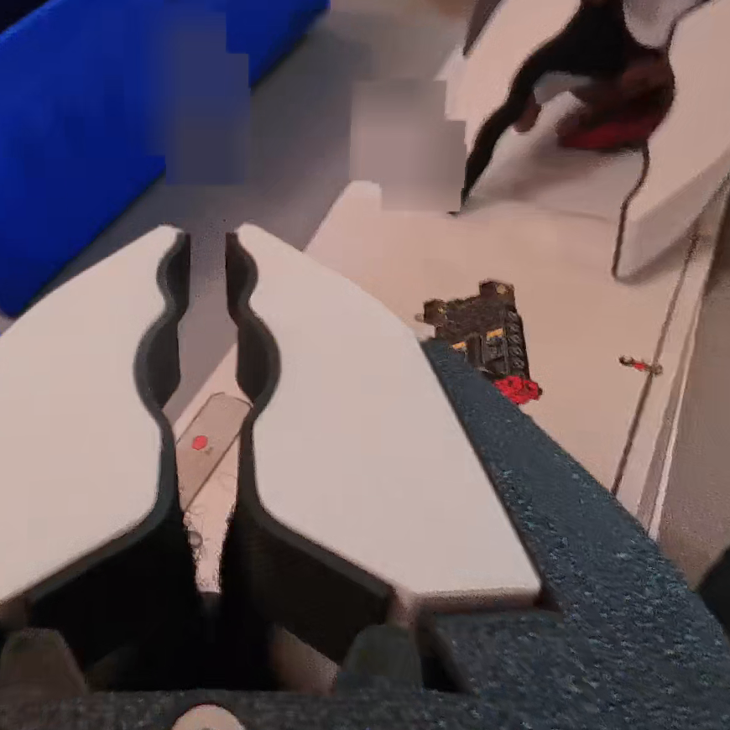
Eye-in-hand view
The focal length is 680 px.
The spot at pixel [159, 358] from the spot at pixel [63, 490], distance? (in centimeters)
3
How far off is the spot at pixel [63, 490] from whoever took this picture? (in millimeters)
71
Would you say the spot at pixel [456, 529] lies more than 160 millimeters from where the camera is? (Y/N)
N
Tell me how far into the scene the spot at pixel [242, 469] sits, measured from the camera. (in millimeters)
78
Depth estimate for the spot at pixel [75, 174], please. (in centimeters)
25
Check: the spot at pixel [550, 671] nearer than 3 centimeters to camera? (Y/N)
N
